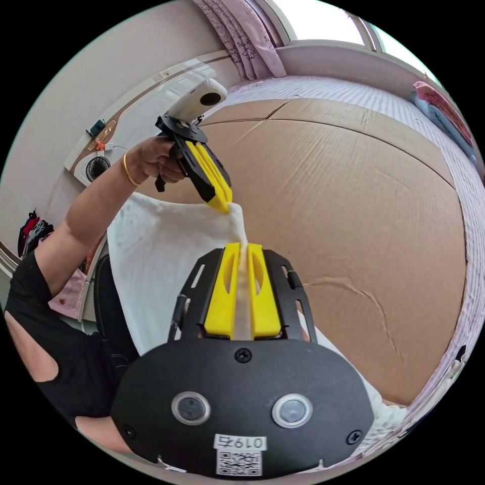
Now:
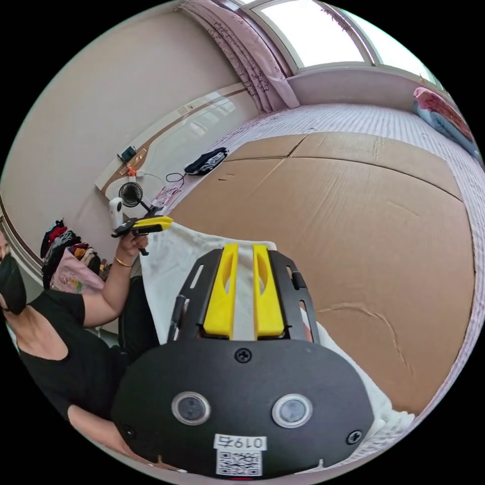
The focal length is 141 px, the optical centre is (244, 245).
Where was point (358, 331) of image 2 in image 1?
[343, 312]
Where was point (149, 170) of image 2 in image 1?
[119, 142]
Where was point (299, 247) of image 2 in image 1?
[273, 211]
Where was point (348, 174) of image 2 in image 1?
[332, 137]
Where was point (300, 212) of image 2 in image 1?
[275, 173]
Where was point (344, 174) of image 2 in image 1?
[328, 137]
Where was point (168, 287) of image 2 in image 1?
[133, 264]
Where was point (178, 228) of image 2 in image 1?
[142, 199]
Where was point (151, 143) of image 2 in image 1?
[122, 113]
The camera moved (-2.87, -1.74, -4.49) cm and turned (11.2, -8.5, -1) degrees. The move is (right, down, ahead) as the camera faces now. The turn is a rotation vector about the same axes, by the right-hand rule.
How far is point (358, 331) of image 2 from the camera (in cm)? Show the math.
Same point in image 1: (343, 312)
Lens distortion: too large to triangulate
Depth ~ 15.8 cm
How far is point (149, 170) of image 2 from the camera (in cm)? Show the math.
Same point in image 1: (119, 142)
Lens distortion: too large to triangulate
Depth ~ 118.0 cm
